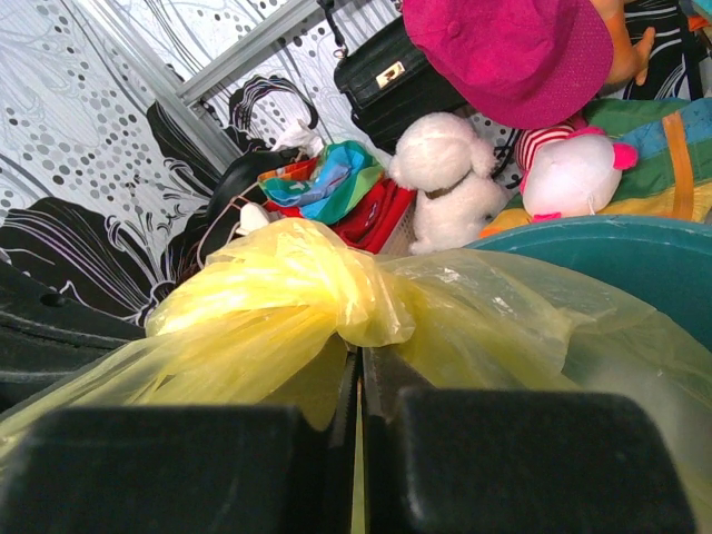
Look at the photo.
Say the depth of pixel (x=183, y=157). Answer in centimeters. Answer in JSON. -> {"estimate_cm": 83.3}
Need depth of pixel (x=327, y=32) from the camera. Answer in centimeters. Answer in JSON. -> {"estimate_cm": 65.7}
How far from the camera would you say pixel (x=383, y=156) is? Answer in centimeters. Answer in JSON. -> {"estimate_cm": 77.4}
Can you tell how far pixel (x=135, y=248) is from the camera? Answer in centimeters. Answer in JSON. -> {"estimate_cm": 73.0}
